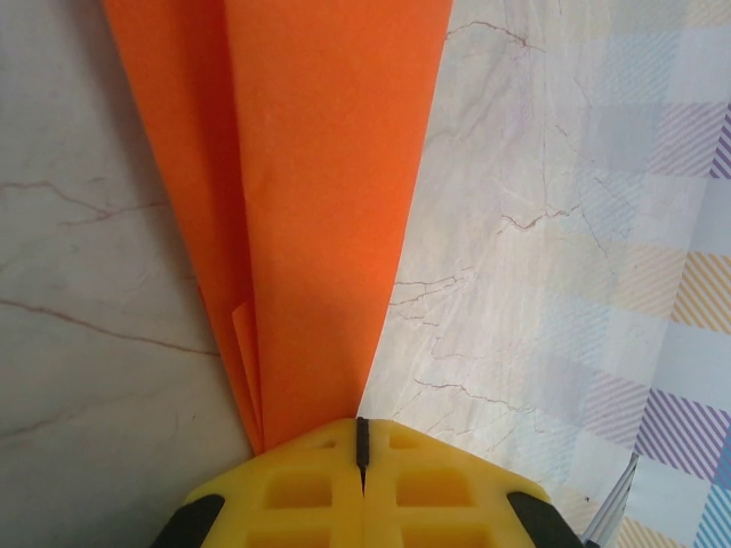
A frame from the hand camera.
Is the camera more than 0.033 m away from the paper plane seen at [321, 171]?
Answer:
yes
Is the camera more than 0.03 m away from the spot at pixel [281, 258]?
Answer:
yes
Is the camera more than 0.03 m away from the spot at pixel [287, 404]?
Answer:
yes
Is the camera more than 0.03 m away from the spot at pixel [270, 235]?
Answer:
yes
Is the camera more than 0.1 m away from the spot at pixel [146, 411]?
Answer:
no
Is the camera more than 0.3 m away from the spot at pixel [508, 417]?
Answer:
no
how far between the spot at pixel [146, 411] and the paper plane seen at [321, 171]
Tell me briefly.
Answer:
About 0.042 m, straight-line.
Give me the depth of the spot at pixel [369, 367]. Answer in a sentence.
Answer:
The depth is 0.089 m.
